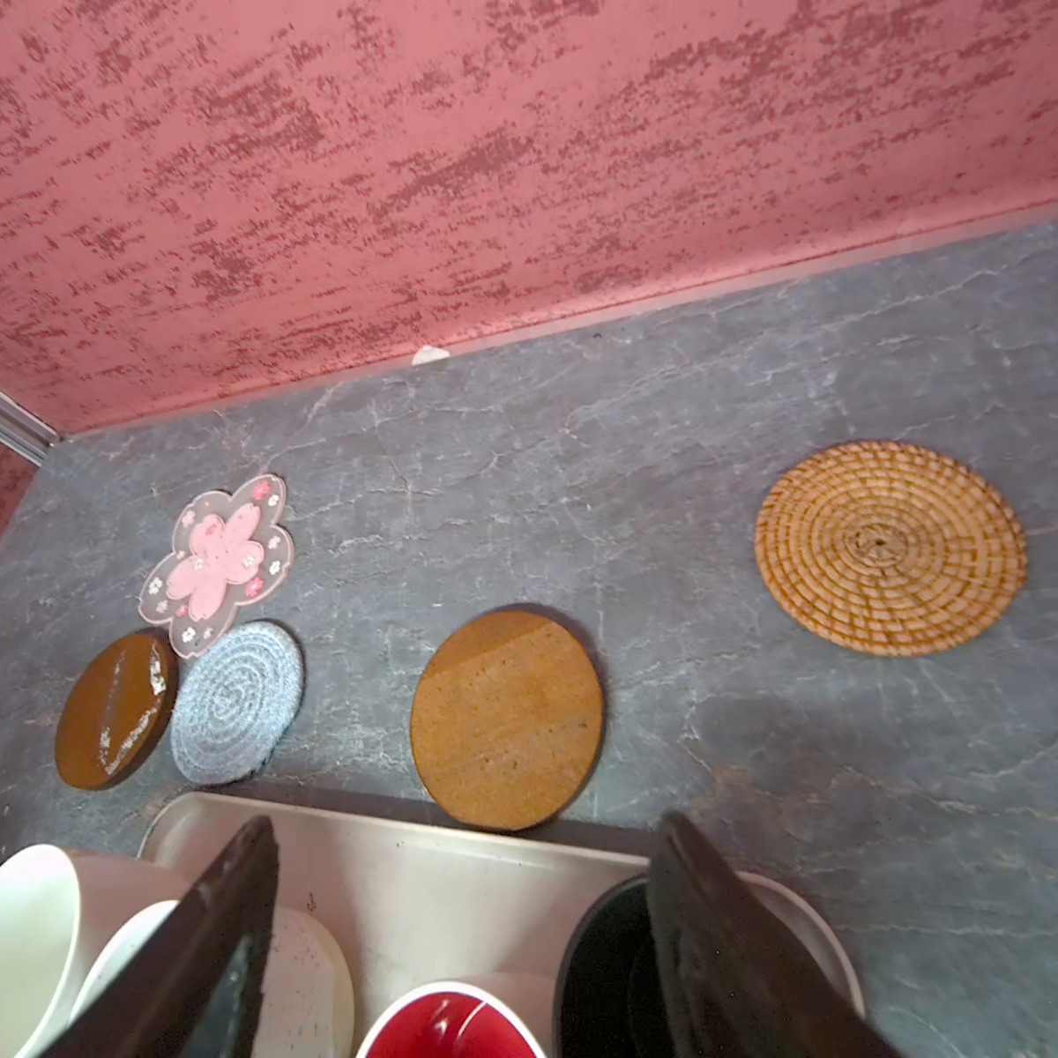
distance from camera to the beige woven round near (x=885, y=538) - 28.8 centimeters
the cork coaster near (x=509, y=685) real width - 10.7 centimeters
